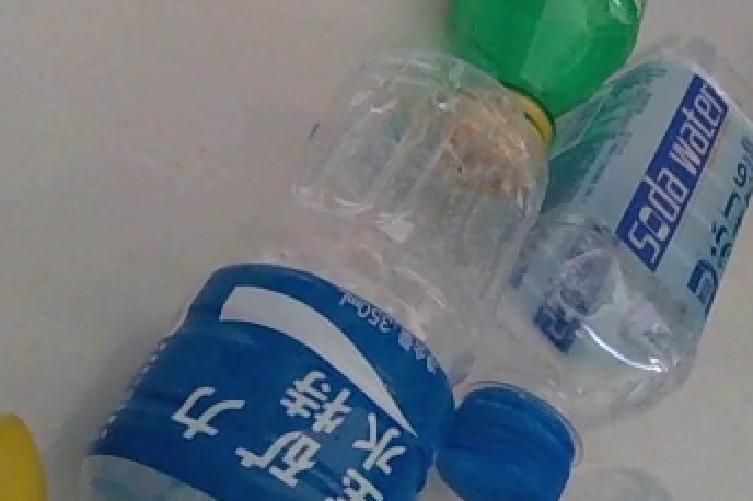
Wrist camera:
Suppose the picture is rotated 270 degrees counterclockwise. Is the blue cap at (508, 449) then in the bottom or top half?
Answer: Bottom.
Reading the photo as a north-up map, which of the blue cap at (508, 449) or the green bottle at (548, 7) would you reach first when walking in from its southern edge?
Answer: The blue cap.
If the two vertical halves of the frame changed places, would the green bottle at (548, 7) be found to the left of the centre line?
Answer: Yes.
